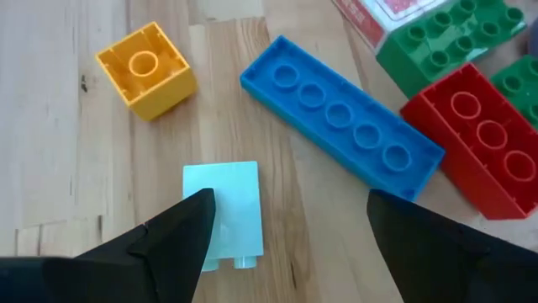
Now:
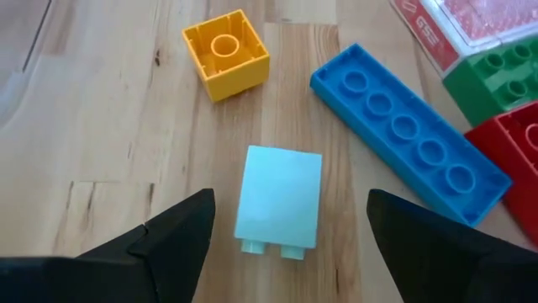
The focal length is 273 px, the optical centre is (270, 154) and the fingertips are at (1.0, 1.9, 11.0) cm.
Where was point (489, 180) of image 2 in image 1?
[424, 154]
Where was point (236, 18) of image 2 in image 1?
[151, 31]
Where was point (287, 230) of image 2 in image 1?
[235, 242]
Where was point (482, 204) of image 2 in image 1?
[419, 179]
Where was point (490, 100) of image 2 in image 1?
[418, 73]
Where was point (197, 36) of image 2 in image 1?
[114, 58]
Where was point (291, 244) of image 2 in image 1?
[241, 255]
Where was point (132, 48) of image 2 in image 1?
[55, 78]
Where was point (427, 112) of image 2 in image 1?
[359, 95]
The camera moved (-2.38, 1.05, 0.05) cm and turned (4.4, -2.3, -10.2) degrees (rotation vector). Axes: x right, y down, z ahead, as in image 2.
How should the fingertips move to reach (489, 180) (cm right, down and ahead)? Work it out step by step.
In image 1: (424, 154)
Lens distortion: small
Without the rotation = (424, 154) rotated by (-4.4, 2.3, 10.2) degrees = (435, 204)
Disparity in x = 435 - 489 = -54 px
Pixels from centre = 435 - 270 = 165 px
Depth = (focal length * move right - pixels from centre * move ahead) / disparity = (273 * (-2.38) - 165 * 0.05) / (-54) = (-649.74 - 8.25) / (-54) = -657.99 / (-54) = 12.2 cm
Right of the camera = (x - centre x) * depth / focal length = (489 - 270) * 12.2 / 273 = 9.8 cm
Down from the camera = (y - centre y) * depth / focal length = (180 - 154) * 12.2 / 273 = 1.2 cm
Offset = (right, down, depth) - fingertips = (9.8, 1.2, 12.2) - (1.0, 1.9, 11.0) = (8.8, -0.7, 1.2) cm
Would the fingertips close on that exact spot? no
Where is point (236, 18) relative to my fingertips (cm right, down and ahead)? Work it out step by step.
In image 1: (151, 31)
Lens distortion: small
Without the rotation = (151, 31) rotated by (-4.4, 2.3, 10.2) degrees = (188, 40)
Disparity in x = 188 - 236 = -48 px
Pixels from centre = 188 - 270 = -82 px
Depth = (focal length * move right - pixels from centre * move ahead) / disparity = (273 * (-2.38) - (-82) * 0.05) / (-48) = (-649.74 - (-4.1)) / (-48) = -645.64 / (-48) = 13.5 cm
Right of the camera = (x - centre x) * depth / focal length = (236 - 270) * 13.5 / 273 = -1.7 cm
Down from the camera = (y - centre y) * depth / focal length = (18 - 154) * 13.5 / 273 = -6.7 cm
Offset = (right, down, depth) - fingertips = (-1.7, -6.7, 13.5) - (1.0, 1.9, 11.0) = (-2.7, -8.6, 2.5) cm
Would the fingertips close on that exact spot? no
